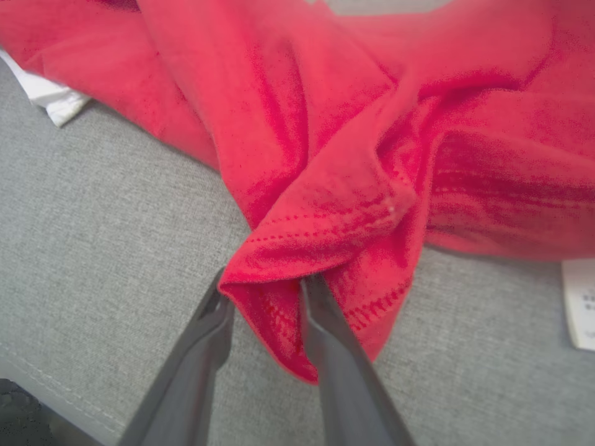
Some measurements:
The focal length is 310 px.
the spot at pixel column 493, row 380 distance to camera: 89 mm.
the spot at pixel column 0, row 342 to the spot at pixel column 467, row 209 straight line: 195 mm.
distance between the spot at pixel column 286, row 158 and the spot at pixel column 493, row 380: 92 mm.
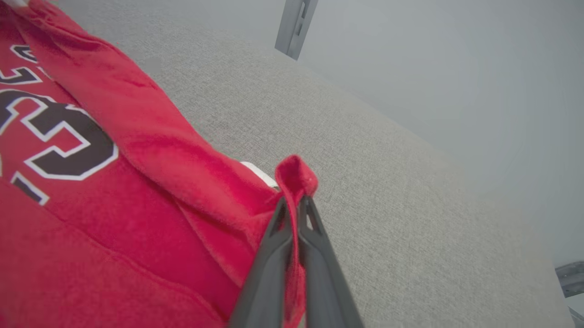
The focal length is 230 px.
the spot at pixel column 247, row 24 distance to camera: 603 mm.
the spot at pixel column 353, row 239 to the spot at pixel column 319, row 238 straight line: 94 mm.
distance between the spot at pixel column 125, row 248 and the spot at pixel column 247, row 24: 682 mm.
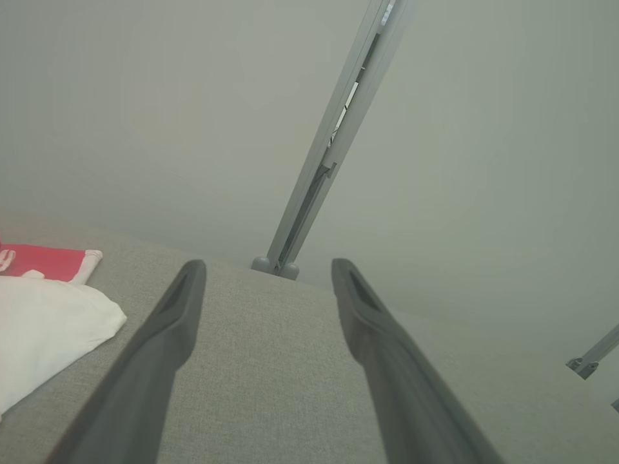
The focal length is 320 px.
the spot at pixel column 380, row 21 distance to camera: 573 mm.
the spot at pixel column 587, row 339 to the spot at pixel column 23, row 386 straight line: 1314 mm.
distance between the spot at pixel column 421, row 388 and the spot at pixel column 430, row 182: 707 mm.
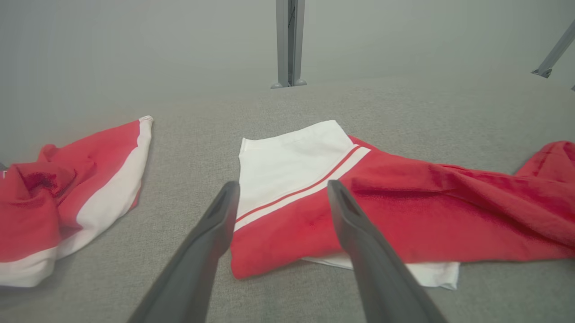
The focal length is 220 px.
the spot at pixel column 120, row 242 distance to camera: 196 mm.
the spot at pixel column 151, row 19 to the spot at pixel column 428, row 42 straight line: 776 mm.
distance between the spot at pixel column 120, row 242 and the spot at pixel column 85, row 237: 33 mm.
